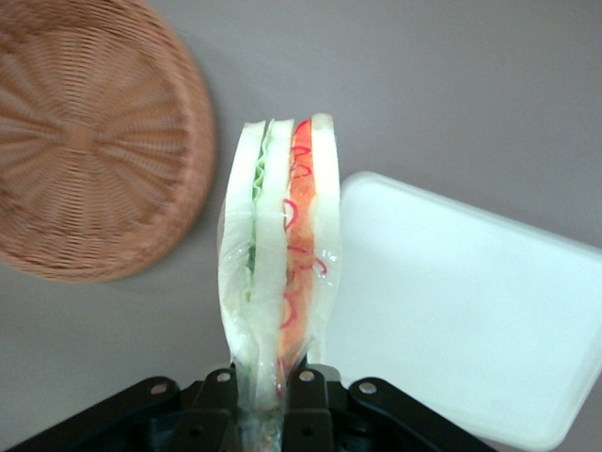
[request] What's the as-the-crow-flies distance from the sandwich @ (279, 254) to the tray @ (461, 311) (inches)?
[reply] ~14.7 inches
[request] What's the distance from my viewpoint to the sandwich @ (279, 254) (inches)?
[reply] ~5.4 inches
[request] Looking at this photo, what's the depth of the tray @ (461, 311) (inches)?
[reply] ~17.3 inches
[request] The wicker basket @ (90, 141) is less than 9.2 inches from camera, true?
[reply] no
[request] Tell me the distance between the wicker basket @ (90, 141) and pixel (377, 196). In inches, please.
[reply] ~12.4 inches
[request] How far is pixel (11, 251) located from pixel (369, 281) (inches)?
[reply] ~15.1 inches
[request] Distance of pixel (139, 158) from the lens (inches)?
[reply] ~15.3 inches
